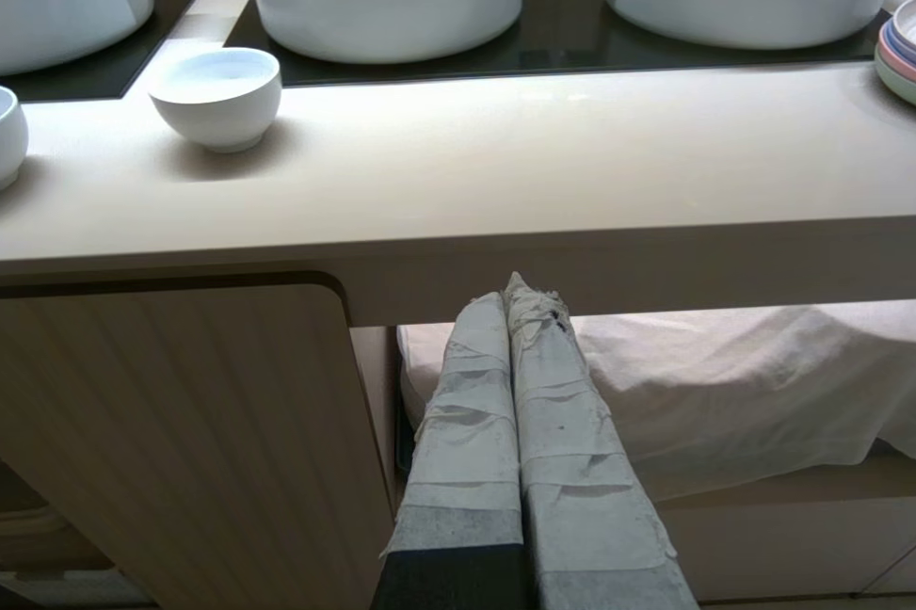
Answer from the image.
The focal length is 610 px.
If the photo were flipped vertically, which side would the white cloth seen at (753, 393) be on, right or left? right
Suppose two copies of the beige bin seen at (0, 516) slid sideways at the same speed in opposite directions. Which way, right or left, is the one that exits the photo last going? right
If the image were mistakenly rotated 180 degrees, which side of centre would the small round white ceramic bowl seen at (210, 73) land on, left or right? right
